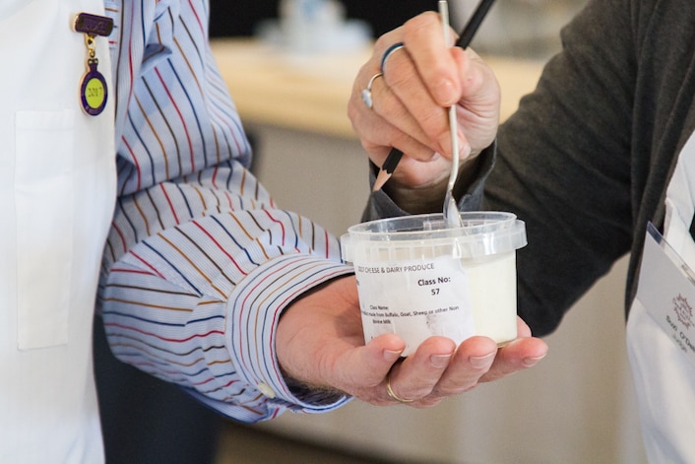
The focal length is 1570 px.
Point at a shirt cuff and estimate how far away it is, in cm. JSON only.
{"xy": [264, 320], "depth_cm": 87.9}
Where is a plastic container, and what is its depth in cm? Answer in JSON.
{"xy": [436, 275], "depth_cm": 78.2}
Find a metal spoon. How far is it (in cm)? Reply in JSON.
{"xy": [455, 152], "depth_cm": 82.0}
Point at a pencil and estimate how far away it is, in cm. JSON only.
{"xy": [472, 28], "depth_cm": 83.4}
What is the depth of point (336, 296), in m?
0.89
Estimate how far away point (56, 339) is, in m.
0.88
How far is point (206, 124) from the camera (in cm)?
97.9
